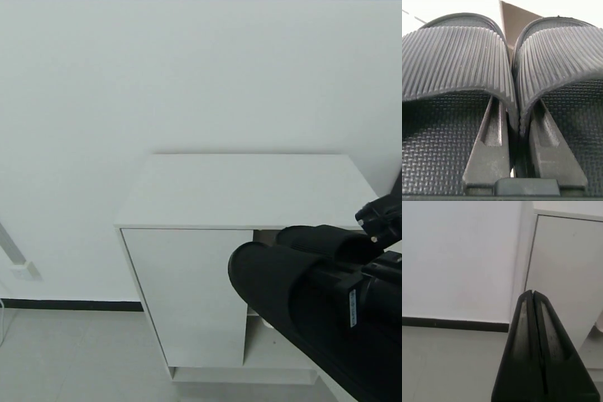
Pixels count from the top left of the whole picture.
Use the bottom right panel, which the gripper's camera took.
what depth is the point at <507, 290> at
[a] 7301 mm [b] 748 mm [c] 3416 mm [d] 1598 mm
[b]
Give the depth of the point at <466, 312> relative to the camera.
[a] 1824 mm [b] 837 mm
[b]
In the actual world, the point at <442, 303> is how far from the point at <434, 336>?
[a] 167 mm [b] 345 mm [c] 714 mm
[a]
How far does the camera sit from the point at <502, 323>?
[a] 406 mm [b] 1882 mm [c] 875 mm [d] 189 mm
[c]
Looking at this photo, what's the depth of the point at <593, 219>?
[a] 318 mm [b] 71 mm [c] 150 mm [d] 33 mm
[a]
Which of the point at <442, 303> or the point at <577, 299> is the shorter distance from the camera?
[a] the point at <577, 299> [b] the point at <442, 303>
[a]
Estimate how far the point at <593, 219> lies from the point at <502, 323> in the physical scene.
[a] 1082 mm [b] 617 mm
[b]
How far away does the point at <434, 336> sit from the point where this was shot?
[a] 4825 mm [b] 2729 mm [c] 874 mm [d] 1544 mm
[c]
